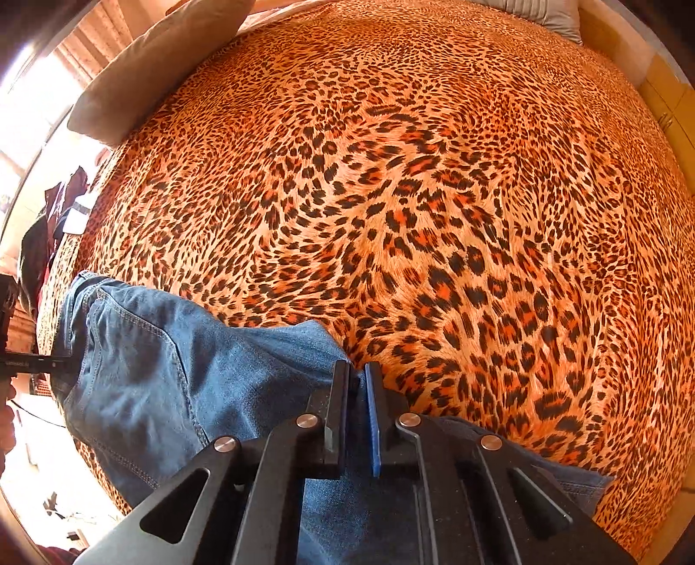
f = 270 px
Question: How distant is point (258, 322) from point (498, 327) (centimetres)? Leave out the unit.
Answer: 16.3

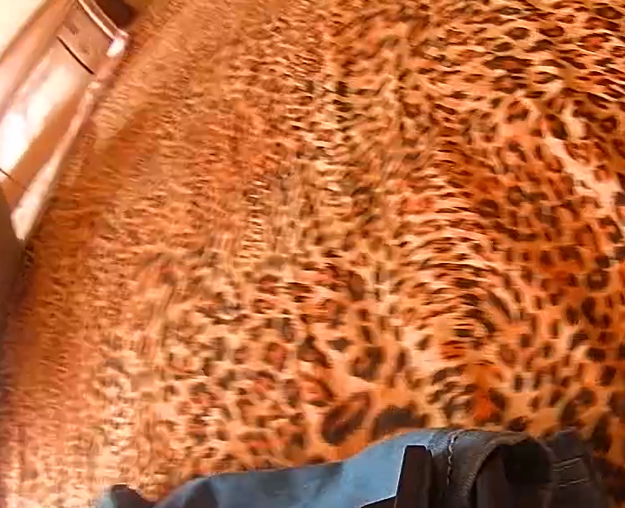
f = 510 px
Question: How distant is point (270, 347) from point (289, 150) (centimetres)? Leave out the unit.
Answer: 16.1

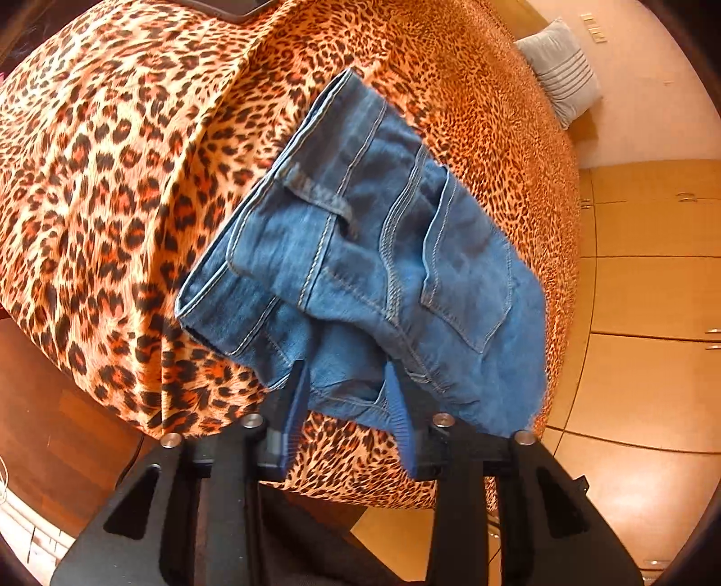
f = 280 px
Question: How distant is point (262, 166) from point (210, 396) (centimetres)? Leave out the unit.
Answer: 16.0

